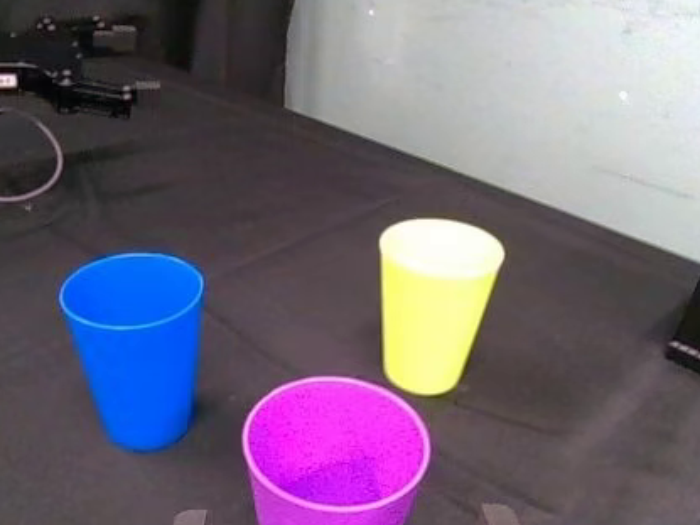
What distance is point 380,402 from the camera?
0.813 feet

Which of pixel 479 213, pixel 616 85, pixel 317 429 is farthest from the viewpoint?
pixel 616 85

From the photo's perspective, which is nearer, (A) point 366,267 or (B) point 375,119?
(A) point 366,267

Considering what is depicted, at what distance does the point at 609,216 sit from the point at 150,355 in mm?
712

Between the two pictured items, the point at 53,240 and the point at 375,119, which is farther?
the point at 375,119

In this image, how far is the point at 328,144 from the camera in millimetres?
715

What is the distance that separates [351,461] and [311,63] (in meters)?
0.972

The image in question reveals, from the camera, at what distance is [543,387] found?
388mm

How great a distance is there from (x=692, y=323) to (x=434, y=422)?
0.570 feet

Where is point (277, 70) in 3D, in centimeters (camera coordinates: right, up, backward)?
(-10.9, 28.2, -99.8)

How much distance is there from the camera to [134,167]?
0.623 metres

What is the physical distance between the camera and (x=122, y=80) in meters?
0.870

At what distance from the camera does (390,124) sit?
1059mm

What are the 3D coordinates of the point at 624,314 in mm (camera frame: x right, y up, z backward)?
(187, -37, -465)

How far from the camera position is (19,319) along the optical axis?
15.78 inches

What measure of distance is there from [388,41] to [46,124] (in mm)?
522

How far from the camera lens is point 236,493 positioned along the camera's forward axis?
29.8cm

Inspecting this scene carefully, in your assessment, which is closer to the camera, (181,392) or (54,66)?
(181,392)

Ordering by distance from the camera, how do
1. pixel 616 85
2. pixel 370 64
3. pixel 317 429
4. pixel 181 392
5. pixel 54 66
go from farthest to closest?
pixel 370 64
pixel 616 85
pixel 54 66
pixel 181 392
pixel 317 429

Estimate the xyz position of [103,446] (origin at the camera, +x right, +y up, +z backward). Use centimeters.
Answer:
(-12.2, -9.1, -31.5)

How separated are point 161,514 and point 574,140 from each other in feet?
2.388

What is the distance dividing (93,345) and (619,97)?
0.715 metres

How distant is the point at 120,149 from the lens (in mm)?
659
